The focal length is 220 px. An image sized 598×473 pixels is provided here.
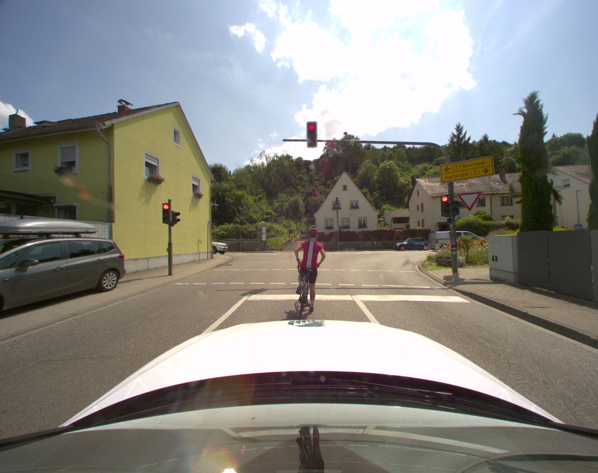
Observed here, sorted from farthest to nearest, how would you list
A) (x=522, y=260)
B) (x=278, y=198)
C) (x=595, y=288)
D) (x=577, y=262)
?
(x=278, y=198)
(x=522, y=260)
(x=577, y=262)
(x=595, y=288)

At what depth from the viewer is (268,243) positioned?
3214 centimetres

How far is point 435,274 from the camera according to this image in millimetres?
8485

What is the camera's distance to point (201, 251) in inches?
627

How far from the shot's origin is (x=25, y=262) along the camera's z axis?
189 inches

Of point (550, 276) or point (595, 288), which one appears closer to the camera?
point (595, 288)

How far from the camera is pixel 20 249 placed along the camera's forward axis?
4839 millimetres

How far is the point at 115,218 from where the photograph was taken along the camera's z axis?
9.46 metres

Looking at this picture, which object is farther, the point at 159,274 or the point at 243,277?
the point at 159,274

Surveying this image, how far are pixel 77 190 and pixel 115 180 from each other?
76.3 inches

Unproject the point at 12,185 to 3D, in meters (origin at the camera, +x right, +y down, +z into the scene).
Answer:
(-13.81, -2.32, 10.63)

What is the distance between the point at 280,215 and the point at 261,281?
4839 centimetres

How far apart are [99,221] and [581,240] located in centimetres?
1523

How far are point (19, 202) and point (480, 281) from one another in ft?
58.1

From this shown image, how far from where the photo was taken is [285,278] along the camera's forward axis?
8.23 m

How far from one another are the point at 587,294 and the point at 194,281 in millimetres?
10472

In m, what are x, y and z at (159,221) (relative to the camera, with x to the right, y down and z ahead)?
(-7.67, -0.73, 11.89)

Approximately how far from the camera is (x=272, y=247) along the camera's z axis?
31.2 m

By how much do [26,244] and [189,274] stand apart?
211 inches

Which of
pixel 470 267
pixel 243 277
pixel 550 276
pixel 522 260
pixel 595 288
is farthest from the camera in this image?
pixel 470 267

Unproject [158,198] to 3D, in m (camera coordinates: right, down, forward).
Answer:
(-7.70, -1.94, 11.90)

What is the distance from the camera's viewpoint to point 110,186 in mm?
9366

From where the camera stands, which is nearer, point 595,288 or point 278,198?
point 595,288
